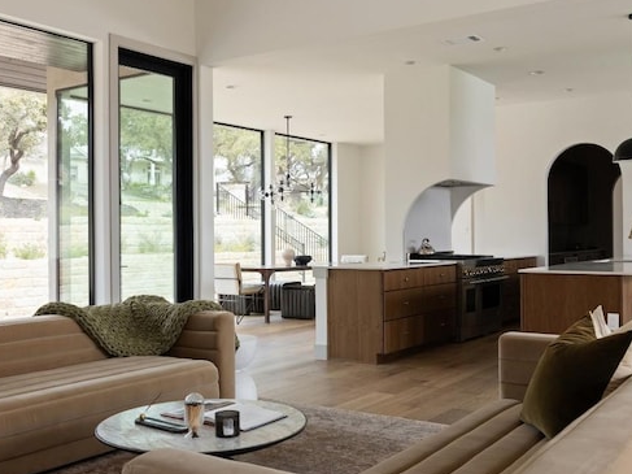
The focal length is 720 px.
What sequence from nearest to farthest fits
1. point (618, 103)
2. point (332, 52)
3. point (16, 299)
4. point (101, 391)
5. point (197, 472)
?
point (197, 472)
point (101, 391)
point (16, 299)
point (332, 52)
point (618, 103)

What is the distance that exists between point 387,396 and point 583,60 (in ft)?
12.9

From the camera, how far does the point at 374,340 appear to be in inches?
239

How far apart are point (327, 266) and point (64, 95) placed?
2569 mm

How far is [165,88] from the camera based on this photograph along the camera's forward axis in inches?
250

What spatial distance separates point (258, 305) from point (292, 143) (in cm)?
321

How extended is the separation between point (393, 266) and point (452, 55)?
196 cm

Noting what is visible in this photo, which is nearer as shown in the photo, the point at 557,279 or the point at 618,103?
the point at 557,279

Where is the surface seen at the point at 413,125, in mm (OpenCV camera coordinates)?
(960, -1101, 7152)

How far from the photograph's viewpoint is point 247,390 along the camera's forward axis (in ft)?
14.8

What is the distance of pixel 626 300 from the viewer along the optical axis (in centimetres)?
557

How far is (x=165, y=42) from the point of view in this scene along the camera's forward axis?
6171 millimetres

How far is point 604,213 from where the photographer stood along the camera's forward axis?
39.8 ft

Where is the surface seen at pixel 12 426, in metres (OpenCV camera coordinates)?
(-1.27, 0.79, 3.04)

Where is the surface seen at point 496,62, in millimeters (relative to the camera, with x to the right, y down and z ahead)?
(1696, -1634, 6817)

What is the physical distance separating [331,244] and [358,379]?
7.37 m

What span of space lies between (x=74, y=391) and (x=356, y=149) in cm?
1018

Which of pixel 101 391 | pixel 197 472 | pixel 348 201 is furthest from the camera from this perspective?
pixel 348 201

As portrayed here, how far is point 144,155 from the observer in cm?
609

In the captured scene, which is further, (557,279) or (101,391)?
(557,279)

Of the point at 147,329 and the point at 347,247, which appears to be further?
the point at 347,247

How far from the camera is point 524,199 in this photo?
9.42 metres

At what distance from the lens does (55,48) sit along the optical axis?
5417 millimetres
